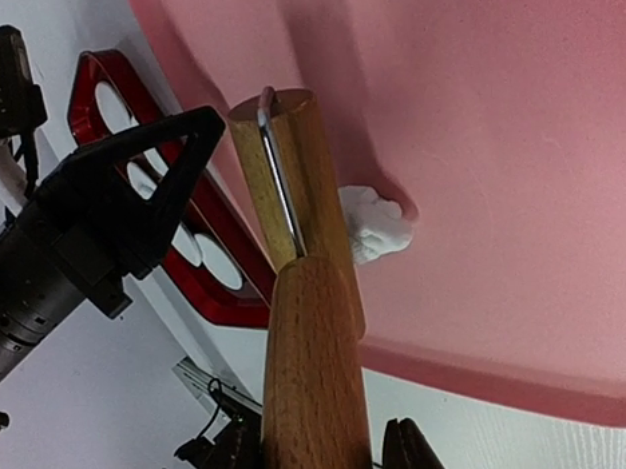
- the dough at x=375, y=229 depth from viewpoint: 7.0 inches.
- farthest of the spot at pixel x=232, y=416 and the spot at pixel x=203, y=235: The spot at pixel x=232, y=416.
- the spot at pixel x=514, y=275 z distance from camera: 6.7 inches.
- distance camera to the spot at pixel x=598, y=182: 4.8 inches.
- the spot at pixel x=435, y=376 camera depth: 9.8 inches.
- measured depth of the spot at pixel x=618, y=384: 6.5 inches.
- sensor-to-spot at pixel x=296, y=270 distance: 5.6 inches.
